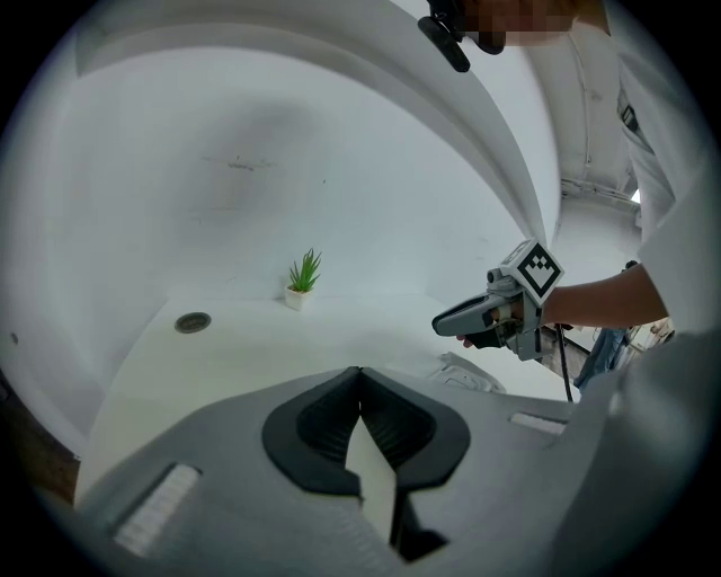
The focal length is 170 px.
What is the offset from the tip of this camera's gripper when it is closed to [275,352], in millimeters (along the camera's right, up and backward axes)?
(-139, -50, -128)

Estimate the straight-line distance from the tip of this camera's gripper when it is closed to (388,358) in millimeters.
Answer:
191

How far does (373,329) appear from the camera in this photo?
0.36m

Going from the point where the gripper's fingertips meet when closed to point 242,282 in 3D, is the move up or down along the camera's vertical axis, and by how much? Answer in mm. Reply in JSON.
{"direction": "up", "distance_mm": 60}

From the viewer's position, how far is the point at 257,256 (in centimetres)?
33.5

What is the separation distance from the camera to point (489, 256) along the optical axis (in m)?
0.90

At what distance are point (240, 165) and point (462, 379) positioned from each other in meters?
0.52

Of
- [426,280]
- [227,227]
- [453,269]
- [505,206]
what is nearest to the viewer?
[227,227]

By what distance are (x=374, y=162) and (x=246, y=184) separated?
0.31 m

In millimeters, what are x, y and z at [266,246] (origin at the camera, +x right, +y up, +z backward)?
(-202, 85, -337)

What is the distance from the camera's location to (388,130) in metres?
0.36

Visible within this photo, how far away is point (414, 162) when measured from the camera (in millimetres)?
429

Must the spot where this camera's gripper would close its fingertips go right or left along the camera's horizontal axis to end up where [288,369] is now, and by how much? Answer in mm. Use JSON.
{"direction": "left", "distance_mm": 108}

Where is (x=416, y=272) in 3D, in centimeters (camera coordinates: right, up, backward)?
(20.6, 4.9, -60.3)

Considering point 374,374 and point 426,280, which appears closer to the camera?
point 374,374

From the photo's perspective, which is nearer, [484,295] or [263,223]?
[484,295]

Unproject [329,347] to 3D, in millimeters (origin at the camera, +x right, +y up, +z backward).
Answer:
(-52, -107, -280)

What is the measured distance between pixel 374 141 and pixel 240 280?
0.47m

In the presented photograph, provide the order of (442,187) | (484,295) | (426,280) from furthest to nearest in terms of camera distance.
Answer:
1. (426,280)
2. (442,187)
3. (484,295)

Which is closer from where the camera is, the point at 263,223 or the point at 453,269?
the point at 263,223

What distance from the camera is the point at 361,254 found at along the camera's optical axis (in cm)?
46.2

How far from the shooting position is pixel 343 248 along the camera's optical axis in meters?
0.43

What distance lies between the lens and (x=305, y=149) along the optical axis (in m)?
0.30

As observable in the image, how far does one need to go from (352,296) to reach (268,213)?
30.4 cm

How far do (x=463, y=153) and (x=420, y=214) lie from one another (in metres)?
0.36

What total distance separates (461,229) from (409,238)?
31.8 centimetres

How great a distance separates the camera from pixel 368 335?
0.34 meters
